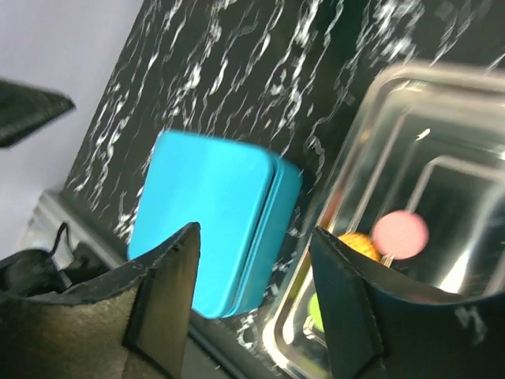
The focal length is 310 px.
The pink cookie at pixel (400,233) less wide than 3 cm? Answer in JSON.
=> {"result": false}
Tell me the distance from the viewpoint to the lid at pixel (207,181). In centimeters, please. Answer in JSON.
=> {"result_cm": 34.9}
